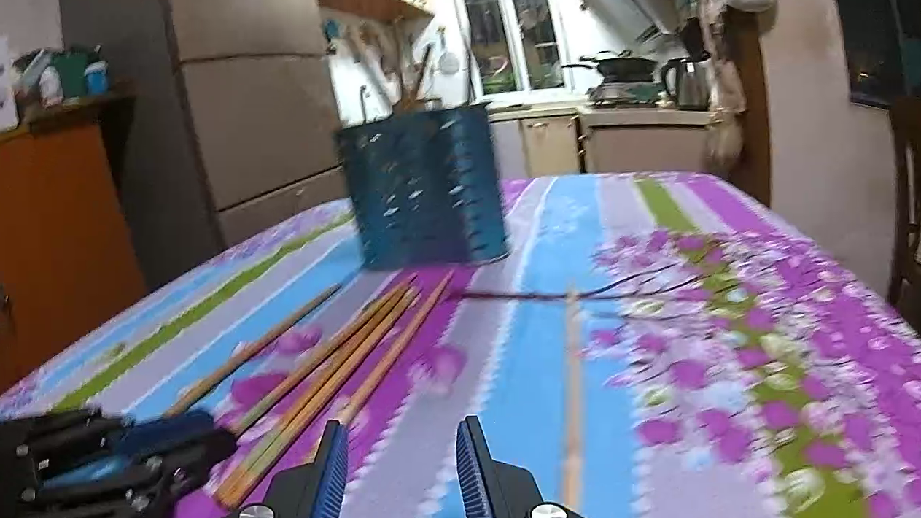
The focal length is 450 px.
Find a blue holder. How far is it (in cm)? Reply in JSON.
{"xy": [419, 173], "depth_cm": 37.3}
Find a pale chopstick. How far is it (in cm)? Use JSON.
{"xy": [407, 334], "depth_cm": 28.7}
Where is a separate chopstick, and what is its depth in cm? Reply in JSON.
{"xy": [241, 483], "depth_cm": 18.4}
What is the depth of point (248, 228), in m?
0.973
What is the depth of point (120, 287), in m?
0.922
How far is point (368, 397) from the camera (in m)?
0.237
